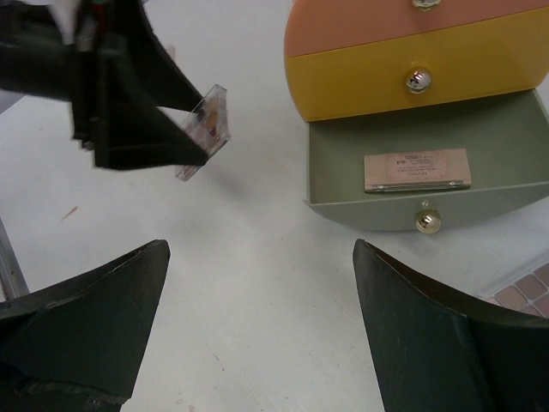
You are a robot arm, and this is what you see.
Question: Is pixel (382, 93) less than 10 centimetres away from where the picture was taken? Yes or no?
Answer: No.

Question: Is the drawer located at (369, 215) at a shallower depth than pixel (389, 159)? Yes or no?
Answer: Yes.

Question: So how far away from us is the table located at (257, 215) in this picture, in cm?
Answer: The camera is separated from the table located at (257, 215) by 42.9 centimetres.

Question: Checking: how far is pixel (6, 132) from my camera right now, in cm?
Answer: Looking through the camera, pixel (6, 132) is about 68.8 centimetres away.

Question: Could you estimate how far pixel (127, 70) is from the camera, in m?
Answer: The distance between the lens and pixel (127, 70) is 0.207 metres.

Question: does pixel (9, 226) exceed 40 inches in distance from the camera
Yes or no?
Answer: No.

